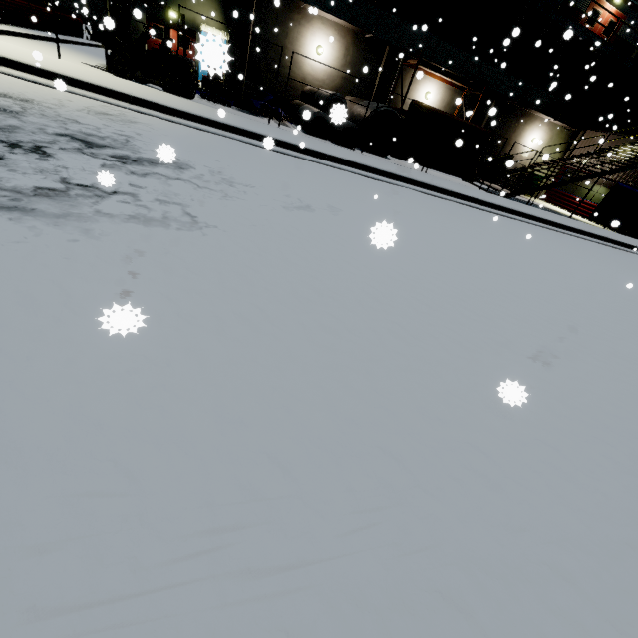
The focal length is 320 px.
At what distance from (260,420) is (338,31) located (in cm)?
2133

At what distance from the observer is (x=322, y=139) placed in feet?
45.2

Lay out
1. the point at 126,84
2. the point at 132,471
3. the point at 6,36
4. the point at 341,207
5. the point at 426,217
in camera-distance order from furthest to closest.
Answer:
the point at 6,36, the point at 126,84, the point at 426,217, the point at 341,207, the point at 132,471

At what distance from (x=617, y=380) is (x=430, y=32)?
70.8ft

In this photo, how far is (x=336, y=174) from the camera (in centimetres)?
834

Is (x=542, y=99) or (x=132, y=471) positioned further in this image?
(x=542, y=99)

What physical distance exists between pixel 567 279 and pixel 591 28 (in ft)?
76.7

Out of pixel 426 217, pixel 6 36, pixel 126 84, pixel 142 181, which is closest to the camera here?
pixel 142 181

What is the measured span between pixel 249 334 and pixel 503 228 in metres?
9.58

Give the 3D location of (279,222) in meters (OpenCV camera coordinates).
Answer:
(-0.52, -1.26, 4.18)

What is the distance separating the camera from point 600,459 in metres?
2.26

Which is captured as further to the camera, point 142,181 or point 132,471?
point 142,181

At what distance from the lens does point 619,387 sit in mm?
3225

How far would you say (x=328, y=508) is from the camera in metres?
1.42

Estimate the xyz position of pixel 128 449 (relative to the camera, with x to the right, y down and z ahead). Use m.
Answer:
(-0.83, 0.56, 1.38)

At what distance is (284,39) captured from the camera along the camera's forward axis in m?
16.2

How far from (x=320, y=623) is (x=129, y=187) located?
14.0ft

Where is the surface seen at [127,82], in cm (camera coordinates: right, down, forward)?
(-543, -670, 902)

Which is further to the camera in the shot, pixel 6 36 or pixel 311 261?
pixel 6 36

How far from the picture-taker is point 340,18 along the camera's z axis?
15.1 metres

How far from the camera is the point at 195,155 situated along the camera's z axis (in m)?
5.76

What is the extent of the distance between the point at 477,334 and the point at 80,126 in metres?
6.62

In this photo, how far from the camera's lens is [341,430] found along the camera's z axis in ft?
5.93
